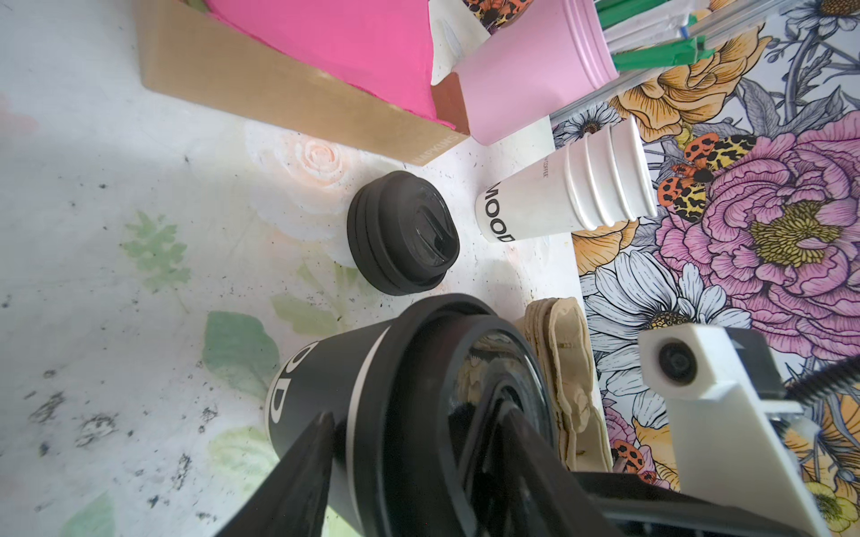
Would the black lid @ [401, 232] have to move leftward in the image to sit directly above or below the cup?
no
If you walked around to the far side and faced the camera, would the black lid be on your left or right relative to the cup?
right
